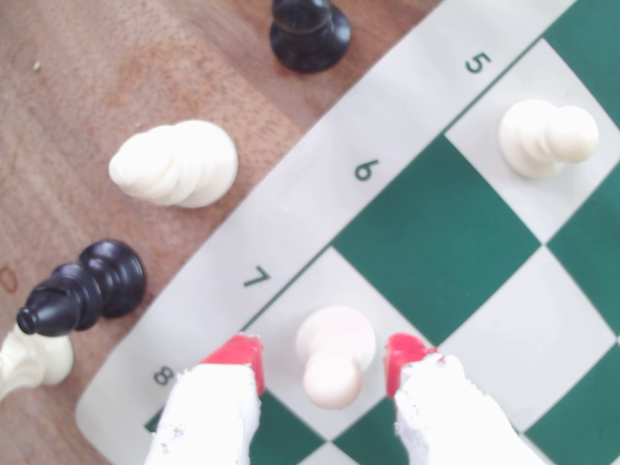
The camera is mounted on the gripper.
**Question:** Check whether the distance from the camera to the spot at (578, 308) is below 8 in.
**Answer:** Yes

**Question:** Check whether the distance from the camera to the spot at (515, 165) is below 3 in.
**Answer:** No

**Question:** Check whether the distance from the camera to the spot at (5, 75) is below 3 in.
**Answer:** No

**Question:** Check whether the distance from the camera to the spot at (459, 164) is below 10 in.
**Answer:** Yes

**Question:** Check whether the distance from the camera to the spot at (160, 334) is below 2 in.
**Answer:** No

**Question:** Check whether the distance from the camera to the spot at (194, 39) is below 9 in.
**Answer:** Yes

